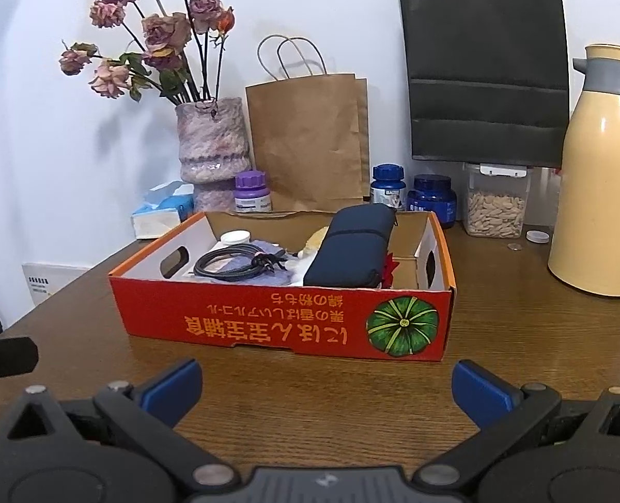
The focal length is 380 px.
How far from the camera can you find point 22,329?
395mm

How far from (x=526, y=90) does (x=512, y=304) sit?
0.33m

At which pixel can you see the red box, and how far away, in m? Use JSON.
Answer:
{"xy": [286, 323], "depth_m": 0.321}

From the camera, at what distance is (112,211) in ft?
2.95

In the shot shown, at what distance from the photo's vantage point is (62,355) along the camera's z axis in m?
0.34

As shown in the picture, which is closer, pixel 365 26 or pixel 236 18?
pixel 365 26

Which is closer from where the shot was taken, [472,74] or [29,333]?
[29,333]

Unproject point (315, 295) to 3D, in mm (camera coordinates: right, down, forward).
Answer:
(5, 35, 303)

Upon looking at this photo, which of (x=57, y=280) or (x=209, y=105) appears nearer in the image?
(x=209, y=105)

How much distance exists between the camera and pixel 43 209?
97.1cm

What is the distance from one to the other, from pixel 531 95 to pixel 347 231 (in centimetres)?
37.8

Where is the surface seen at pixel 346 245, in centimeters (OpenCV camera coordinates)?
(3.4, -0.6, 35.9)

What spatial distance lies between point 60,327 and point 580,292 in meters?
0.65

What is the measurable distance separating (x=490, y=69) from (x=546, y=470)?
1.911 feet

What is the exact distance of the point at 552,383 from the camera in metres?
0.26

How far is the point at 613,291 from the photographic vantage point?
36.4 cm

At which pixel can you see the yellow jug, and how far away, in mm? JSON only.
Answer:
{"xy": [606, 178], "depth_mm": 338}

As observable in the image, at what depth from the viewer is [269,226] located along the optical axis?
1.775 ft

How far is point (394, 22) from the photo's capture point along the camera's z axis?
1.923 feet
